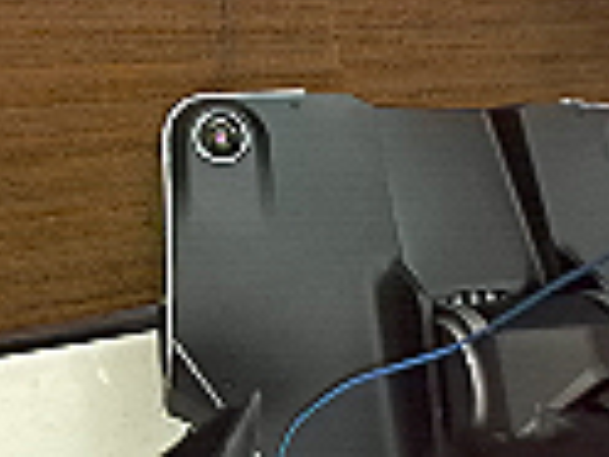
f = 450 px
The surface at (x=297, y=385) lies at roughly 398 millimetres from the camera.
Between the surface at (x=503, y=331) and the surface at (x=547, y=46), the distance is 769 millimetres.
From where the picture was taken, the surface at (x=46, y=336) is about 641 millimetres away.
